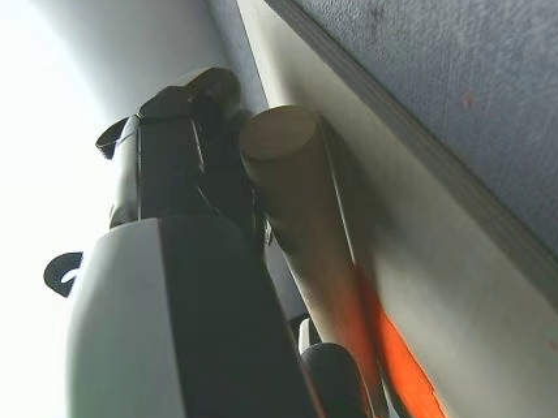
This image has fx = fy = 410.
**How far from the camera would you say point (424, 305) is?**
12.4 centimeters

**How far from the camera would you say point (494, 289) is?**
8.1 centimeters

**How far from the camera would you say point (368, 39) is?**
10.2 centimeters

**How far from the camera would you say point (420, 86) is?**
8.9 centimeters

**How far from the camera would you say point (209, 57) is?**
29.8 centimeters

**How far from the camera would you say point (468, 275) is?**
8.9 centimeters

